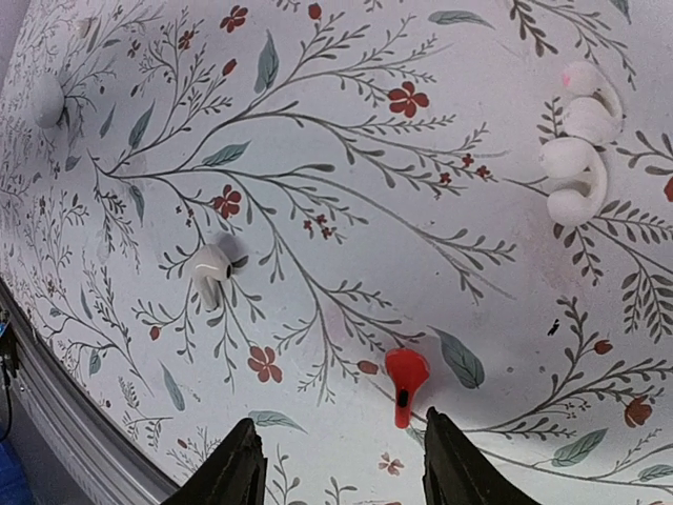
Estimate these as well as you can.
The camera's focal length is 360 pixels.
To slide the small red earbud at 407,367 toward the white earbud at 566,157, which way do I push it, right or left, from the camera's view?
Right.
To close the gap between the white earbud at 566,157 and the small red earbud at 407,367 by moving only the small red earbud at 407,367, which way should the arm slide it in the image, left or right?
Right.
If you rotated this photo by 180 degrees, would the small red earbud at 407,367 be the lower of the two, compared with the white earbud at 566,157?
No.
